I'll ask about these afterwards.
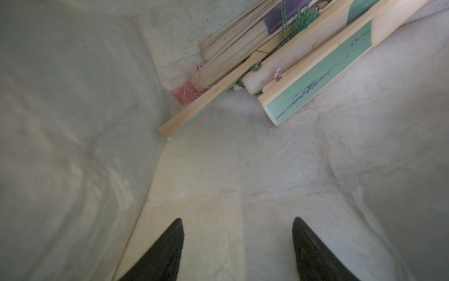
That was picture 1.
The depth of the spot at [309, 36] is 14.5 cm.
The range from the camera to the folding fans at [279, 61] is 15.3 cm.
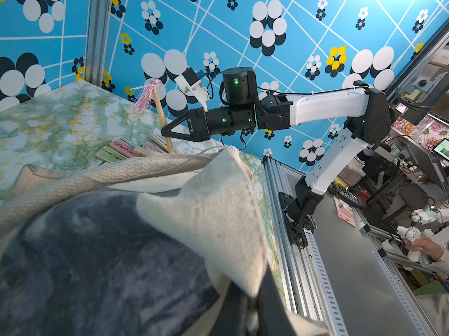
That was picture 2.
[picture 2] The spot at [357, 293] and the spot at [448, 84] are 66.9 cm apart.
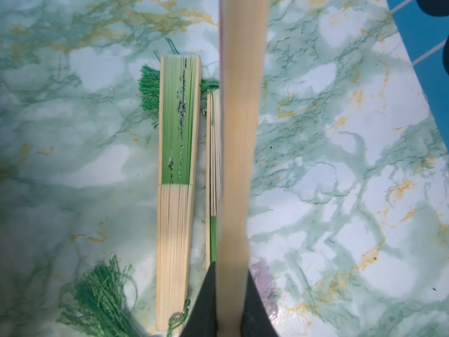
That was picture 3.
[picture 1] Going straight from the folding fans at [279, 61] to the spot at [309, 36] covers 3.1 cm.
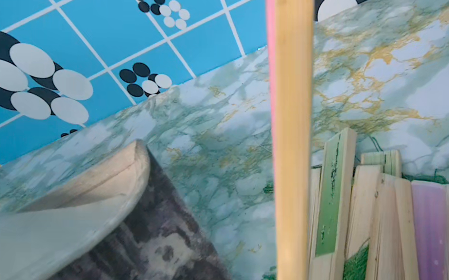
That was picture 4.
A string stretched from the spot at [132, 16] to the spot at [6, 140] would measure 34.4 cm.
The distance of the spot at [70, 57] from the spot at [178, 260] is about 40.3 cm.
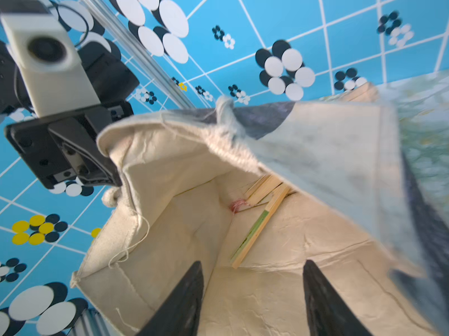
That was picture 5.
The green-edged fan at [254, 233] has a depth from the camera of 37.1 cm.
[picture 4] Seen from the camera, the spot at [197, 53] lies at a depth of 48.9 cm.
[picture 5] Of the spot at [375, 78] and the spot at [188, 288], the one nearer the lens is the spot at [188, 288].
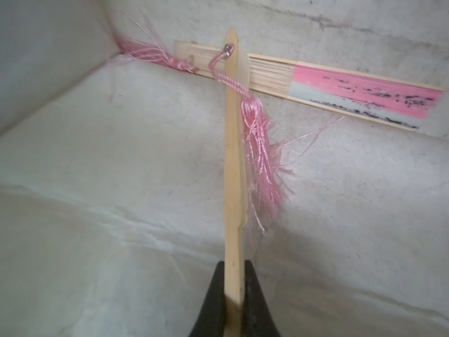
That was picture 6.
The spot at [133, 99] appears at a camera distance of 16.8 cm.
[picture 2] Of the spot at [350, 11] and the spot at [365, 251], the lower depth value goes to the spot at [350, 11].
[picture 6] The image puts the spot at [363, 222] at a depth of 12.9 cm.
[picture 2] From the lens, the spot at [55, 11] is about 48.9 cm away.
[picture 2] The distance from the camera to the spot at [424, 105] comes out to 51.6 cm.
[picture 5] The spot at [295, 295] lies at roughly 27.1 cm from the camera.
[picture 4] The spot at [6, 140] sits 63.0 cm from the camera.
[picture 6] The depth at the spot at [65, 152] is 14.0 cm.
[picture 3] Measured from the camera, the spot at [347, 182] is 18.5 cm away.
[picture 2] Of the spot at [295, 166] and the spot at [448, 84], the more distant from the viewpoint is the spot at [295, 166].
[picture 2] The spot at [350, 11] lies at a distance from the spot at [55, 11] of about 81.5 cm.
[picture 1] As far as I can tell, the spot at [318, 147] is 15.7 cm from the camera.
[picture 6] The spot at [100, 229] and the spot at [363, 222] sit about 17.2 cm from each other.
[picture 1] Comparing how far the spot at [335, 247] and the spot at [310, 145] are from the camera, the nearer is the spot at [335, 247].
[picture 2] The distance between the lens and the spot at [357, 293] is 53.8 cm.
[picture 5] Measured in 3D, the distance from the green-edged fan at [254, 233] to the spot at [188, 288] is 31.5 cm.
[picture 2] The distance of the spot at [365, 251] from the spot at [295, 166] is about 42.7 cm.
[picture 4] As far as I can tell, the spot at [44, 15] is 46.5 cm from the camera.
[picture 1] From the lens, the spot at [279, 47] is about 16.3 cm away.
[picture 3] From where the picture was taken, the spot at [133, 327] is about 14.6 cm away.
